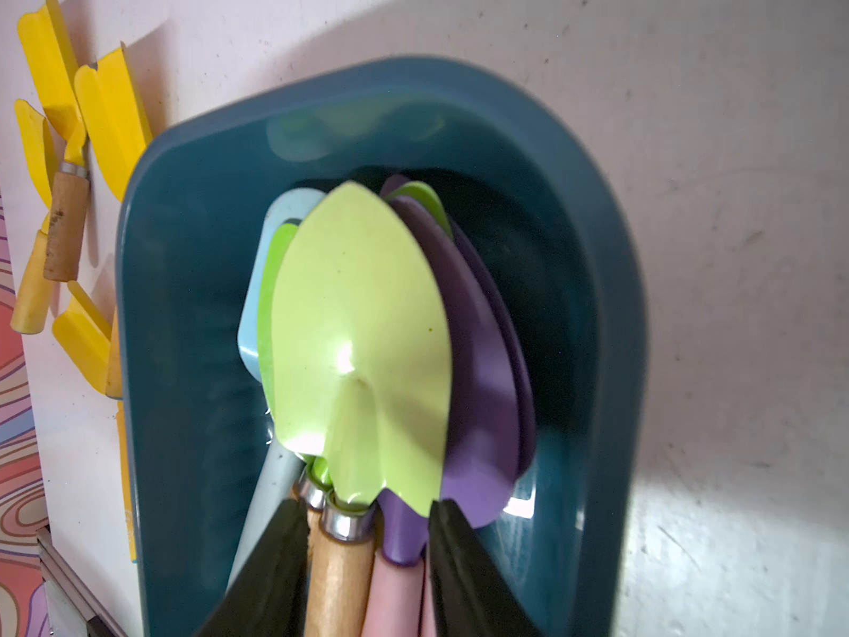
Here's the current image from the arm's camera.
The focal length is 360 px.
approach-axis distance from the gripper tips to the wooden handle @ (341, 579): 0.6 centimetres.
L/R of the wooden handle @ (341, 579) w.r.t. gripper: Left.
Wrist-cam up/down from the gripper's centerline toward the wooden handle @ (341, 579): Down.
